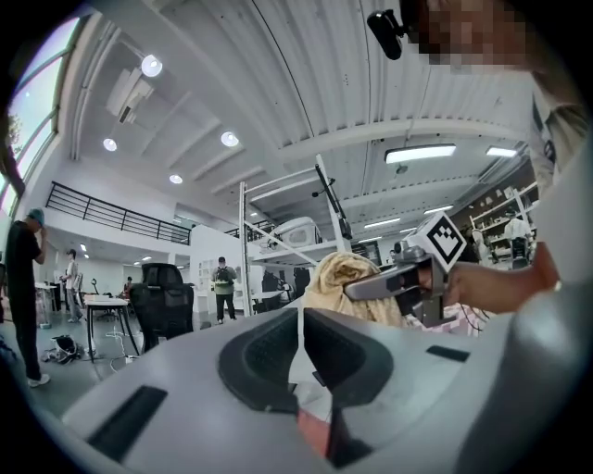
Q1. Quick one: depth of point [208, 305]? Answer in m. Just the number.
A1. 3.78

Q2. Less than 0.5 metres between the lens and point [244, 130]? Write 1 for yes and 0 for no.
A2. 0

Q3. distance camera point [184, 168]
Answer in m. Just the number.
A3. 4.87

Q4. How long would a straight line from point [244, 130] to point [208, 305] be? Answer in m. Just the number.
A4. 4.81

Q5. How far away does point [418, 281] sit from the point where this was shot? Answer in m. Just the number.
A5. 0.15

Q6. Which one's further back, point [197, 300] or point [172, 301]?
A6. point [197, 300]

